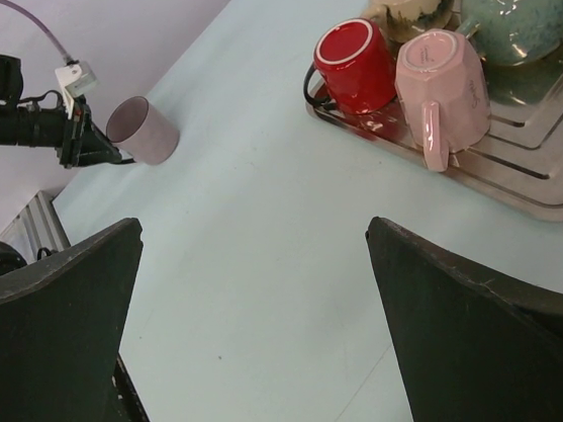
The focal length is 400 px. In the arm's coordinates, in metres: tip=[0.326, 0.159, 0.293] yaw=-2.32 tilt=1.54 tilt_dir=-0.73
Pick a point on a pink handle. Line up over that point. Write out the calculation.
Pink handle: pixel (436, 148)
Spot straight below the gripper: (409, 366)
Gap right in the image ≈ 0.077 m
Gap up in the image ≈ 0.171 m
Image right, in the arm's axes = (cos(yaw), sin(yaw)) = (cos(-2.32), sin(-2.32)) = (-0.681, -0.732)
Image up, in the arm's axes = (-sin(yaw), cos(yaw)) = (0.732, -0.681)
Move = gap right · image right + gap up · image up = 0.077 · (-0.681, -0.732) + 0.171 · (0.732, -0.681) = (0.073, -0.173) m
Target = tip + move = (0.326, 0.159) + (0.073, -0.173) = (0.399, -0.014) m
Distance to move = √(0.073² + (-0.173)²) = 0.188 m
Lined up before moving (within 0.02 m)? 0.188 ≥ 0.02, so no
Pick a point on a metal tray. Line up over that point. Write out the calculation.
Metal tray: pixel (523, 164)
Spot straight below the gripper: (409, 366)
Gap right in the image ≈ 0.146 m
Gap up in the image ≈ 0.160 m
Image right, in the arm's axes = (cos(yaw), sin(yaw)) = (cos(-2.32), sin(-2.32)) = (-0.681, -0.732)
Image up, in the arm's axes = (-sin(yaw), cos(yaw)) = (0.732, -0.681)
Move = gap right · image right + gap up · image up = 0.146 · (-0.681, -0.732) + 0.160 · (0.732, -0.681) = (0.018, -0.216) m
Target = tip + move = (0.326, 0.159) + (0.018, -0.216) = (0.344, -0.057) m
Distance to move = √(0.018² + (-0.216)²) = 0.217 m
Lined up before moving (within 0.02 m)? 0.217 ≥ 0.02, so no
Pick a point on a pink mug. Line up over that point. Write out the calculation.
Pink mug: pixel (442, 93)
Spot straight below the gripper: (409, 366)
Gap right in the image ≈ 0.096 m
Gap up in the image ≈ 0.198 m
Image right, in the arm's axes = (cos(yaw), sin(yaw)) = (cos(-2.32), sin(-2.32)) = (-0.681, -0.732)
Image up, in the arm's axes = (-sin(yaw), cos(yaw)) = (0.732, -0.681)
Move = gap right · image right + gap up · image up = 0.096 · (-0.681, -0.732) + 0.198 · (0.732, -0.681) = (0.080, -0.205) m
Target = tip + move = (0.326, 0.159) + (0.080, -0.205) = (0.406, -0.046) m
Distance to move = √(0.080² + (-0.205)²) = 0.220 m
Lined up before moving (within 0.02 m)? 0.220 ≥ 0.02, so no
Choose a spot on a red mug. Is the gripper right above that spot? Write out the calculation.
Red mug: pixel (355, 63)
Spot straight below the gripper: (409, 366)
Gap right in the image ≈ 0.028 m, ignoring height (the point only appears left of the landing spot because of the viewpoint)
Gap up in the image ≈ 0.298 m
Image right, in the arm's axes = (cos(yaw), sin(yaw)) = (cos(-2.32), sin(-2.32)) = (-0.681, -0.732)
Image up, in the arm's axes = (-sin(yaw), cos(yaw)) = (0.732, -0.681)
Move = gap right · image right + gap up · image up = 0.028 · (-0.681, -0.732) + 0.298 · (0.732, -0.681) = (0.199, -0.223) m
Target = tip + move = (0.326, 0.159) + (0.199, -0.223) = (0.525, -0.064) m
Distance to move = √(0.199² + (-0.223)²) = 0.299 m
Lined up (within 0.02 m)? 0.299 ≥ 0.02, so no
